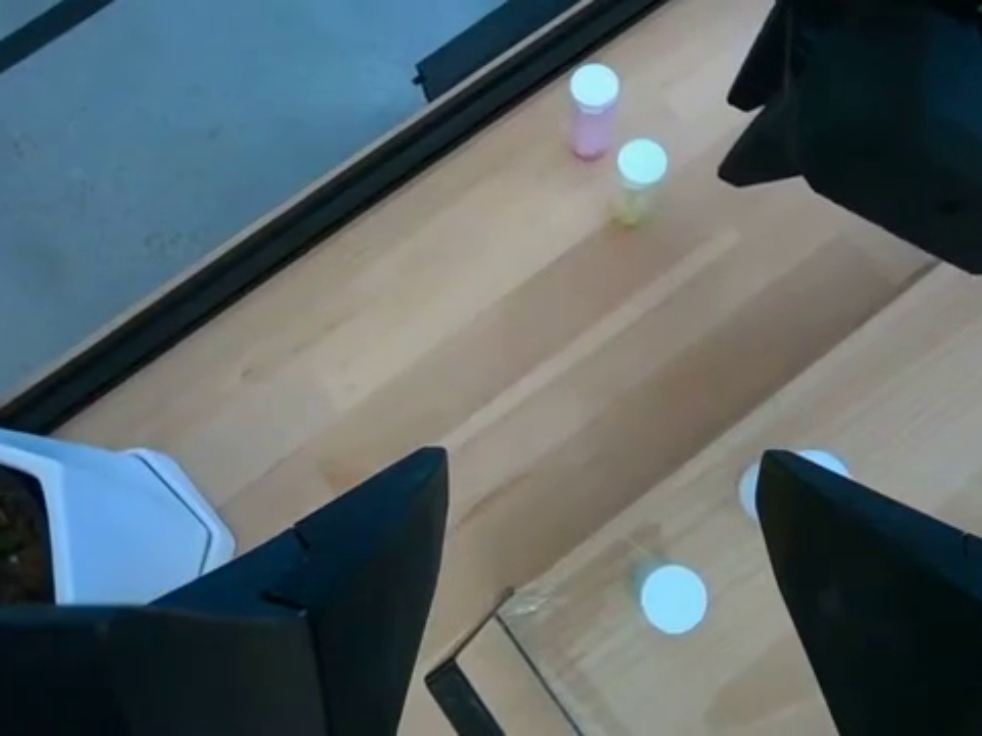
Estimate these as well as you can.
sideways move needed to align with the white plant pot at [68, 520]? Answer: From here, 19.0 cm to the left.
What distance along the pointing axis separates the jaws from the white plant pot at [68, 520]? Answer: 11.7 cm from the fingertips.
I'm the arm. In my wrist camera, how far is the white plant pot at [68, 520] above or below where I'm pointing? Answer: That's 8.1 cm down, gripper frame.
